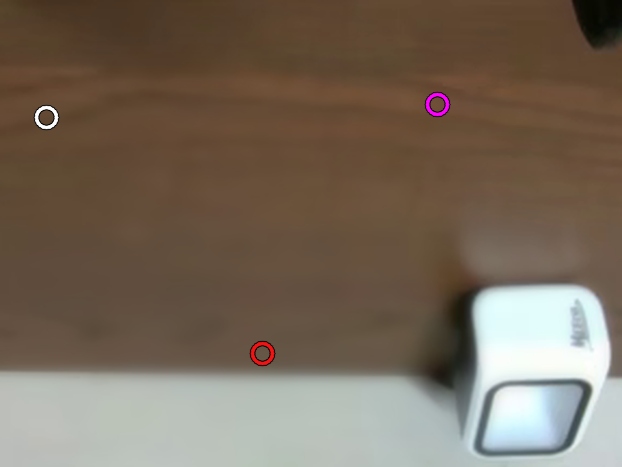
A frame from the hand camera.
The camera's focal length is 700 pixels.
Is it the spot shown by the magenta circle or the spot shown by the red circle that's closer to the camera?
The spot shown by the magenta circle
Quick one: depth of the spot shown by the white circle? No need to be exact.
Around 333 mm
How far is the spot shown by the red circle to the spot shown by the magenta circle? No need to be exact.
Around 290 mm
